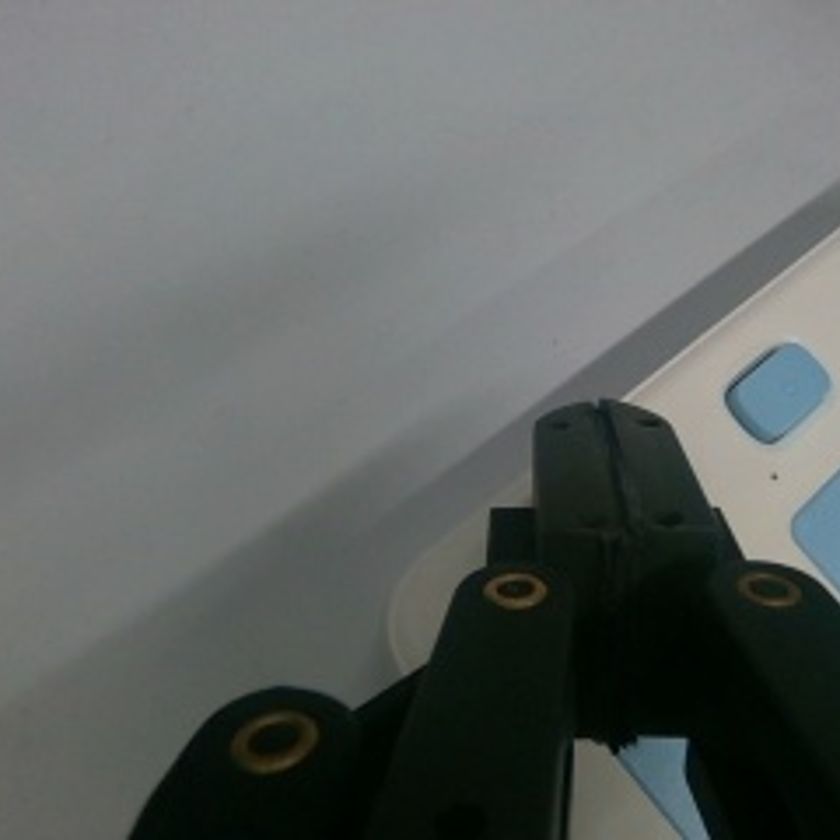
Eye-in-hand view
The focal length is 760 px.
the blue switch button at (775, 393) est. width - 1.2 cm
